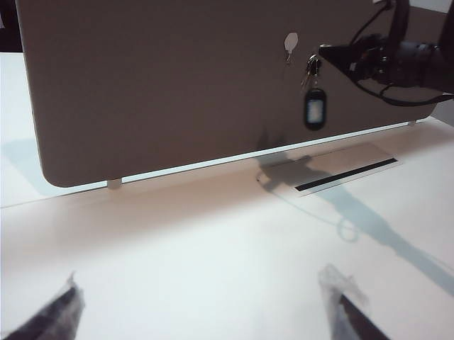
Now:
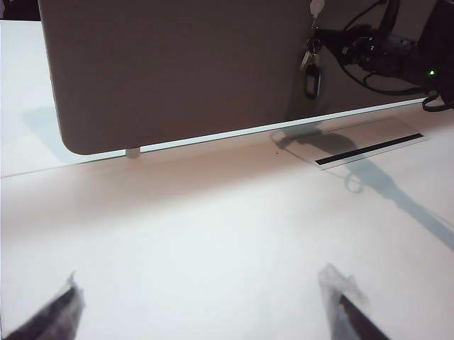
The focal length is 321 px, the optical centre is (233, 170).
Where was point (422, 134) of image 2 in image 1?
[396, 159]
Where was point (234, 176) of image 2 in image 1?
[216, 204]
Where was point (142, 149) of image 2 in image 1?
[124, 180]
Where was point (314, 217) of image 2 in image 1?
[296, 243]
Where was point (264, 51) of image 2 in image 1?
[242, 84]
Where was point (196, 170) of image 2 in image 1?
[178, 199]
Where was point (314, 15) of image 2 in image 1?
[289, 51]
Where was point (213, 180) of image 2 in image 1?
[196, 209]
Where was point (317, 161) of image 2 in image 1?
[296, 187]
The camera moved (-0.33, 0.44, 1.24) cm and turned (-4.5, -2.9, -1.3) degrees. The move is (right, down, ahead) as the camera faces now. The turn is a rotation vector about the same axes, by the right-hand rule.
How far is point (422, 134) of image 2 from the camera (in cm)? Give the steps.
In image 1: (396, 159)
Lens distortion: small
Corrected for the turn = (396, 159) rotated by (4.5, 2.9, 1.3) degrees = (418, 137)
Parallax in x = 418 - 422 = -4 px, too small to triangulate
Estimated depth ≈ 80.8 cm
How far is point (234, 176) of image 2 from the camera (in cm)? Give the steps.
In image 1: (216, 204)
Lens distortion: small
Corrected for the turn = (216, 204) rotated by (4.5, 2.9, 1.3) degrees = (232, 178)
Parallax in x = 232 - 234 = -2 px, too small to triangulate
Estimated depth ≈ 54.7 cm
